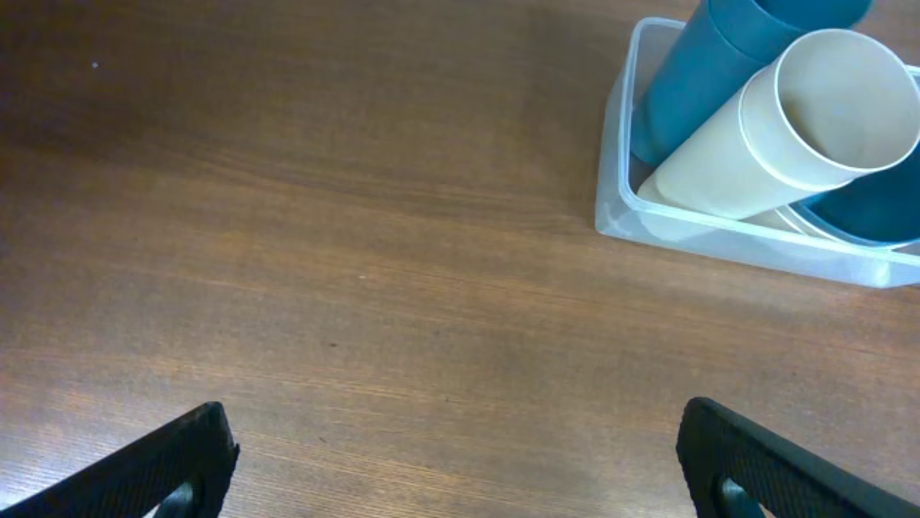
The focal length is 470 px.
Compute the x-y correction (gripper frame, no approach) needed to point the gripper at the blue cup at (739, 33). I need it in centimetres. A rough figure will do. right by 18 cm, up by 7 cm
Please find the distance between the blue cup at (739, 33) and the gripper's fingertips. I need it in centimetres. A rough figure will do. 33 cm
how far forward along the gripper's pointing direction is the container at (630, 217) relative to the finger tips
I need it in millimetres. 292 mm
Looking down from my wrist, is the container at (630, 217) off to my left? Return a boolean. false
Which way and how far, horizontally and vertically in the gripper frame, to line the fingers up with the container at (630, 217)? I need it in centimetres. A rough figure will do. right by 14 cm, down by 7 cm
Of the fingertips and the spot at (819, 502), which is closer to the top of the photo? the fingertips
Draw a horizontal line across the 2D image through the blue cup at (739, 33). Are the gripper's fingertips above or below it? below
